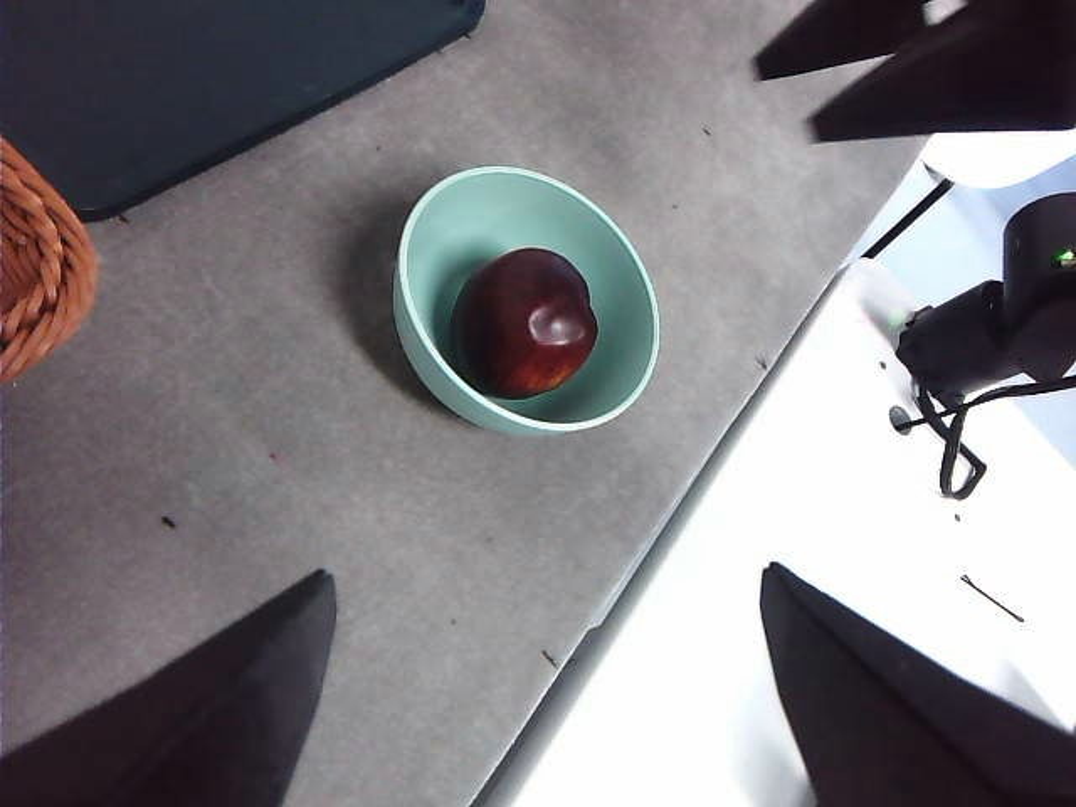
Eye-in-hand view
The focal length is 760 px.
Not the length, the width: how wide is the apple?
I'd put it at 6 centimetres.

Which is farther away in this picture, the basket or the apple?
The apple is the more distant one.

